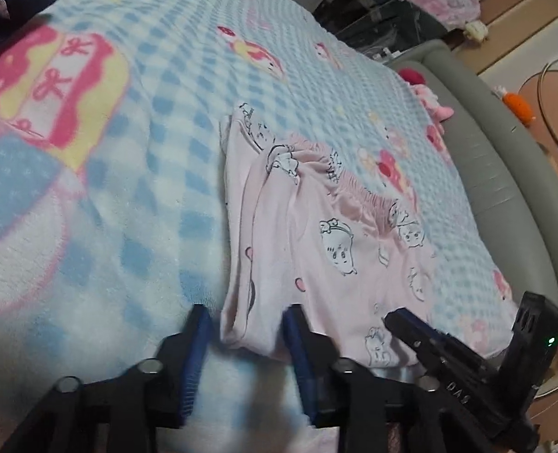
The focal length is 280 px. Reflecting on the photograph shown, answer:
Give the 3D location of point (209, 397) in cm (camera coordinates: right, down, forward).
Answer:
(-2.7, 6.9, 9.6)

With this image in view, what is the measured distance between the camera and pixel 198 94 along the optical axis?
0.19 metres

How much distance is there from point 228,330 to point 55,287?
71 millimetres

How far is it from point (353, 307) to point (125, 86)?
7.72 inches

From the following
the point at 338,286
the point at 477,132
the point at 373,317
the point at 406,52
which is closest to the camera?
the point at 338,286

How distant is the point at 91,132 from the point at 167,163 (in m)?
0.04

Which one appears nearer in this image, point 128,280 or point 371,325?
point 128,280

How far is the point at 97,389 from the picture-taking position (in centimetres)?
5.8

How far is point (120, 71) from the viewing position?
0.418 ft

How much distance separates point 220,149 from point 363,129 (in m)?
0.45

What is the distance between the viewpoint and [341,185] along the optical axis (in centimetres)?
22.8

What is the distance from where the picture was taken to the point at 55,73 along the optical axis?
10.0cm

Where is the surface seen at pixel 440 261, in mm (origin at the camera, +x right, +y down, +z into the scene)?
(287, 58, 437)

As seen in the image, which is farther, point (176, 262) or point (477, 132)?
point (477, 132)

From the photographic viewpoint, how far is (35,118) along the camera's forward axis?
0.304ft

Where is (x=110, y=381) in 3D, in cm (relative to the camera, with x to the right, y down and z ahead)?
(-4.8, 4.6, 6.3)

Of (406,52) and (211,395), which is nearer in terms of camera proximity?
(211,395)

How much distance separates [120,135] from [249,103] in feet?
0.51

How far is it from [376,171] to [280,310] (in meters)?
0.37

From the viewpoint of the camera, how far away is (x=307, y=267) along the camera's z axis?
6.17 inches

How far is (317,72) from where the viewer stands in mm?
538

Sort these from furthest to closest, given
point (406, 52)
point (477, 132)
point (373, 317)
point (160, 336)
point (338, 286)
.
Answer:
point (406, 52)
point (477, 132)
point (373, 317)
point (338, 286)
point (160, 336)

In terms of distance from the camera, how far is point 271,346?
11.5 centimetres
